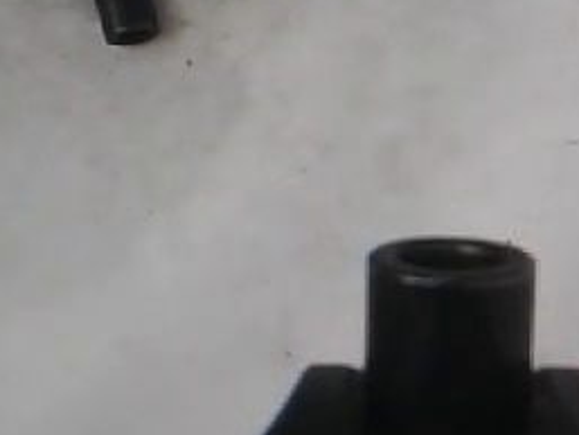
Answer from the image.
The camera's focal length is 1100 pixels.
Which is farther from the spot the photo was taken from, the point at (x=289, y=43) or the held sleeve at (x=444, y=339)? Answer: The point at (x=289, y=43).
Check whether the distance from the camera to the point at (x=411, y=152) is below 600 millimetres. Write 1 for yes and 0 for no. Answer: 1
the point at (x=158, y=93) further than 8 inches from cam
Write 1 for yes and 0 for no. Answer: 1
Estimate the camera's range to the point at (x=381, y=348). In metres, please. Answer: Approximately 0.11 metres.
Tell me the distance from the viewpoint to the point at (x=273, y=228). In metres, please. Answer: Approximately 0.37 metres.
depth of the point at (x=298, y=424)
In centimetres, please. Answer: Approximately 10 centimetres.
